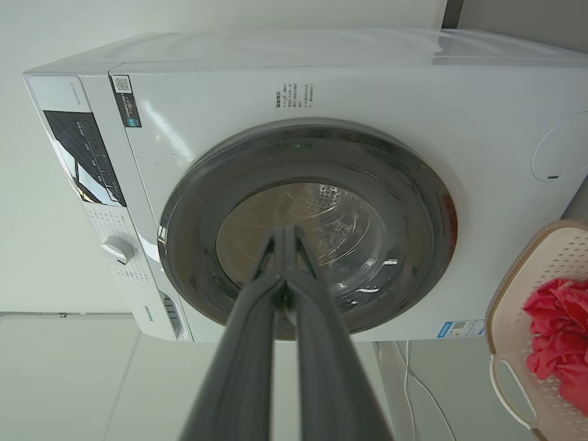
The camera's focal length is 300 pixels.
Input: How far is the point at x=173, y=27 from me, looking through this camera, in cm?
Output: 79.0 cm
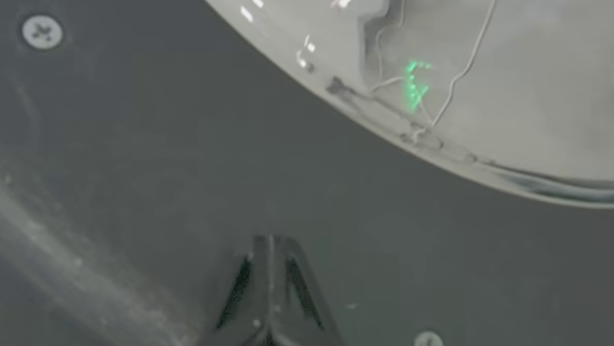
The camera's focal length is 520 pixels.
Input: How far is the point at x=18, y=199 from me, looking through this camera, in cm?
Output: 11.0 cm
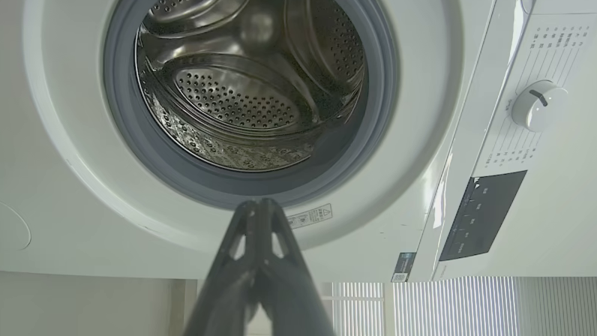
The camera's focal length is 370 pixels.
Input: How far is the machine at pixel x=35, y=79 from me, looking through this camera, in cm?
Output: 40.5 cm
